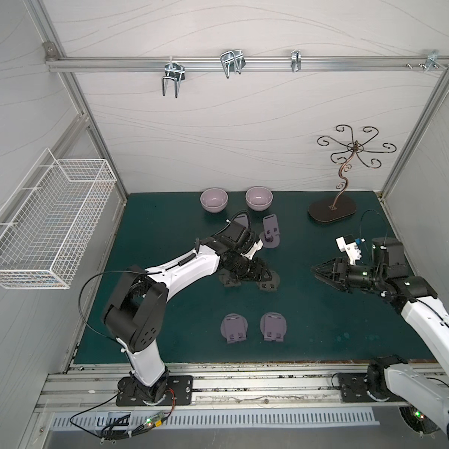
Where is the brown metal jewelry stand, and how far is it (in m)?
(332, 209), 1.172 m
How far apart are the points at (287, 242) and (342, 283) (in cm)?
41.2
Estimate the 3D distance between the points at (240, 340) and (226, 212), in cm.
55.2
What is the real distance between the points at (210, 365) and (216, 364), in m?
0.017
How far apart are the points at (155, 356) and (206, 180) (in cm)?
78.7
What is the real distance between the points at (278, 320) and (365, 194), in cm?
73.9
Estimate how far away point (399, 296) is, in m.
0.559
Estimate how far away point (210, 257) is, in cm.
63.5
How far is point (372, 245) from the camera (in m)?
0.650
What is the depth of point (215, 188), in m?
1.184
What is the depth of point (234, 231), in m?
0.730
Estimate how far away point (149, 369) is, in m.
0.598
